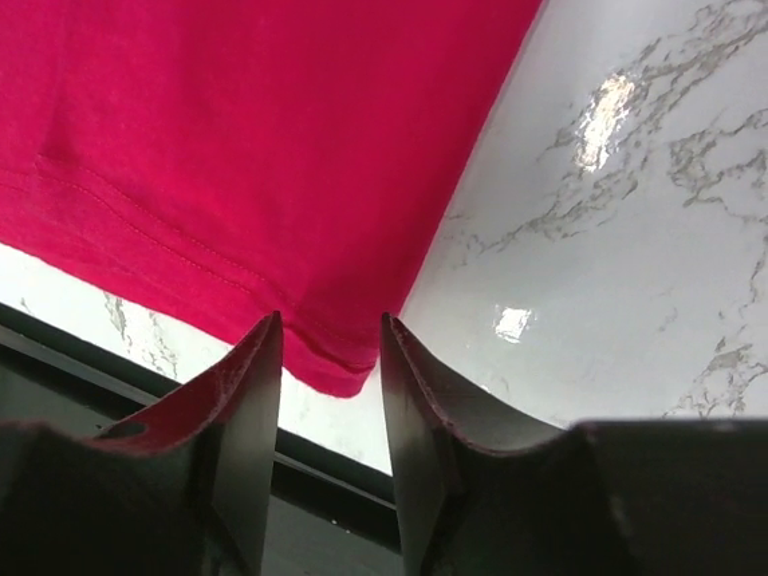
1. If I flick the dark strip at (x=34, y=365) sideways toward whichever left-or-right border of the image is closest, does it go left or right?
left
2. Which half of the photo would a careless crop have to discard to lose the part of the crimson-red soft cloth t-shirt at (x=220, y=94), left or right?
left
